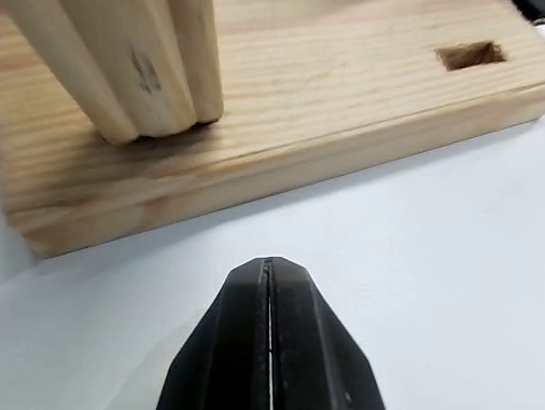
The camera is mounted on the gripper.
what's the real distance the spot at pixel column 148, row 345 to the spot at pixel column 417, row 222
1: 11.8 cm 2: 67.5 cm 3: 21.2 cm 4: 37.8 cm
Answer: 1
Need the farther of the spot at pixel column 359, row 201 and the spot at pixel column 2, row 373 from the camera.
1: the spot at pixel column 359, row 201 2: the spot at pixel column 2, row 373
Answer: 1
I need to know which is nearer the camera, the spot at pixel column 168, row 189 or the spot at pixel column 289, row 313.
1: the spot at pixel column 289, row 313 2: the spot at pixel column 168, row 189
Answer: 1
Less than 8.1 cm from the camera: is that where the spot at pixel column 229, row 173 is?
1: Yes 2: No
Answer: 2
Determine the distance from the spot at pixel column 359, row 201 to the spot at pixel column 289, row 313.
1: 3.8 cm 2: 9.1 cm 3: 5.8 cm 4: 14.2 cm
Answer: 2
